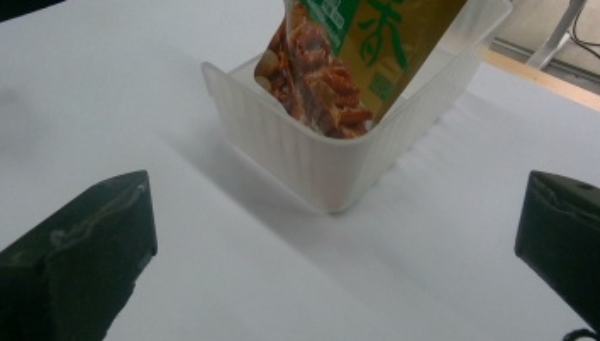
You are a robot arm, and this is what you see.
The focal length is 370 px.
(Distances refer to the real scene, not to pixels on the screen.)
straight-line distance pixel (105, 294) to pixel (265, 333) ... 17.6 centimetres
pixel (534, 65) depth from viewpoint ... 142.2 centimetres
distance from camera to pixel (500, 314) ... 23.4 centimetres
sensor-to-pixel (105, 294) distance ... 6.8 centimetres
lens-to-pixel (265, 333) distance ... 22.6 centimetres
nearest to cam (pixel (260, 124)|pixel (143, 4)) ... pixel (260, 124)
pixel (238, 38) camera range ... 42.7 centimetres
